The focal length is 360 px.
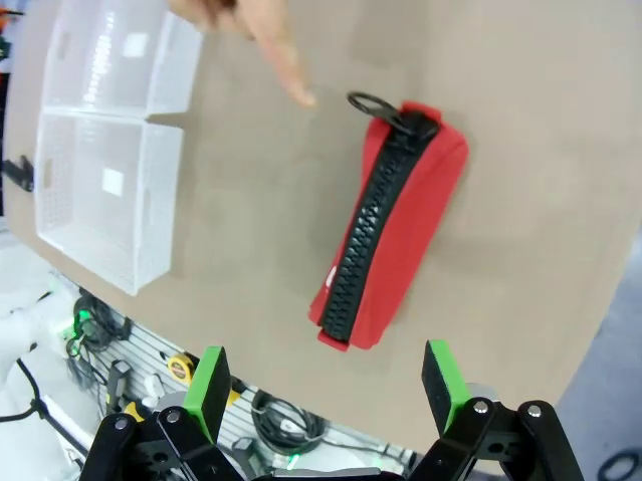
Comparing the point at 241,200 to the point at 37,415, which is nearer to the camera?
the point at 241,200

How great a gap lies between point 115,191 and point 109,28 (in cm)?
26.8

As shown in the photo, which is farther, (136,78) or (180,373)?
(180,373)

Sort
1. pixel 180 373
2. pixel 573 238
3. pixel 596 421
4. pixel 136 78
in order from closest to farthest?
pixel 573 238 < pixel 136 78 < pixel 180 373 < pixel 596 421

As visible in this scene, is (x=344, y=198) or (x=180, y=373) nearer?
(x=344, y=198)

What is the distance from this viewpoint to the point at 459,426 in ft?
0.304

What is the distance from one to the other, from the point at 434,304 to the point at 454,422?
26.4cm

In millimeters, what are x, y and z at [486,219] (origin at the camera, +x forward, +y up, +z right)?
(313, 20, 152)

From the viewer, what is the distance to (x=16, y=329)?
0.662m

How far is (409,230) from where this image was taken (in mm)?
283

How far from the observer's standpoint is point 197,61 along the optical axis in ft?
1.284

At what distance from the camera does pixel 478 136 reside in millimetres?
300

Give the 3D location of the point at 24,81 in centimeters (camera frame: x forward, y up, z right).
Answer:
(57.2, 36.5, -67.0)

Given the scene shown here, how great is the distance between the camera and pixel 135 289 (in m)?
0.402

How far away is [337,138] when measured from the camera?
0.351 metres

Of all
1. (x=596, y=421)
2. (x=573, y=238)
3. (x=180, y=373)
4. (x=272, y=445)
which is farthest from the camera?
(x=596, y=421)

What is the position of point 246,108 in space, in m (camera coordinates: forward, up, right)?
(0.380, 0.145, -0.082)

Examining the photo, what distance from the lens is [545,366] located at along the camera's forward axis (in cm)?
31.5

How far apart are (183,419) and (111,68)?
55.0 cm

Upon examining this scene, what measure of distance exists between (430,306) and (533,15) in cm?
30.6

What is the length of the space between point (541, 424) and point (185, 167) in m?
0.439

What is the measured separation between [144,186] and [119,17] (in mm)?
314

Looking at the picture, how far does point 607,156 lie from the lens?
255mm
